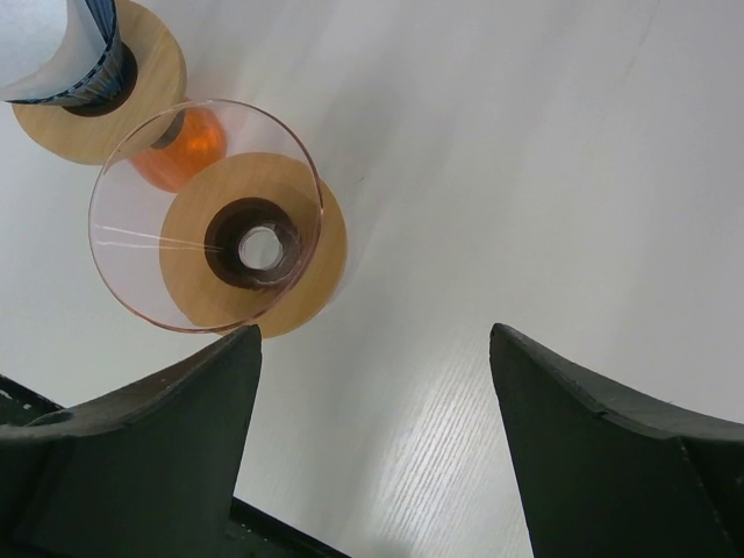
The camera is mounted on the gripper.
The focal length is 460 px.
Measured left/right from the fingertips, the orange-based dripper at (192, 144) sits 4.1 inches left.
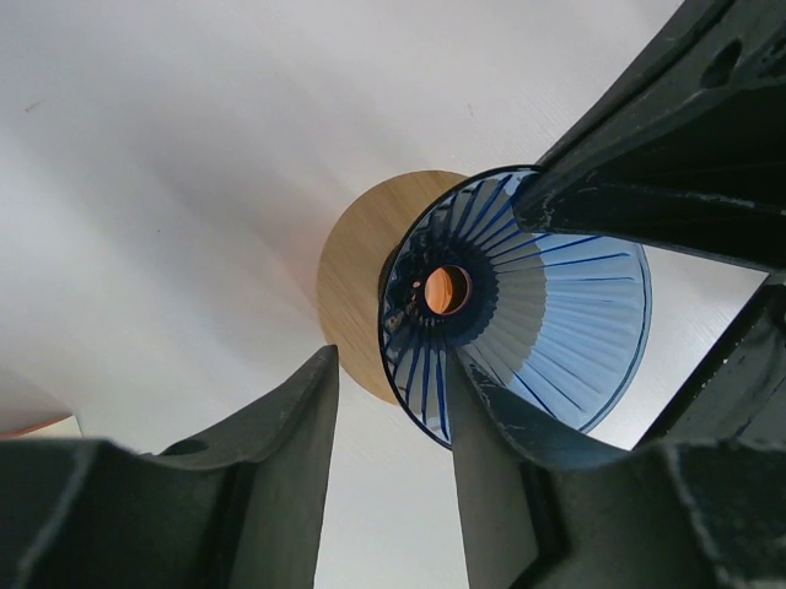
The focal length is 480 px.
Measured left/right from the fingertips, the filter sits 2.5 inches right.
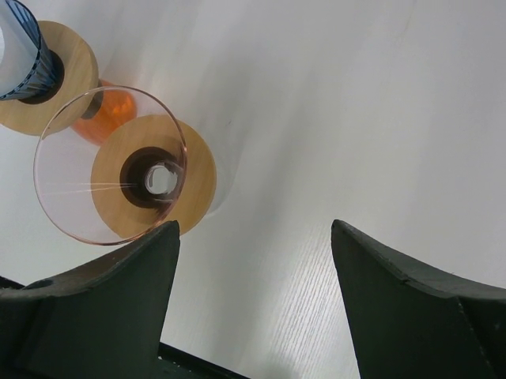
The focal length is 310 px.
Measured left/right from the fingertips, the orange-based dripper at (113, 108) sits 4.7 inches left.
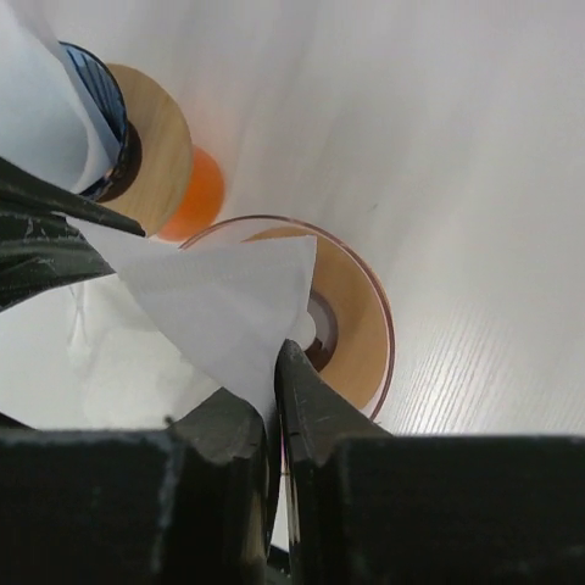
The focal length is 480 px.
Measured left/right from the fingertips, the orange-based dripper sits 2.1 inches left.
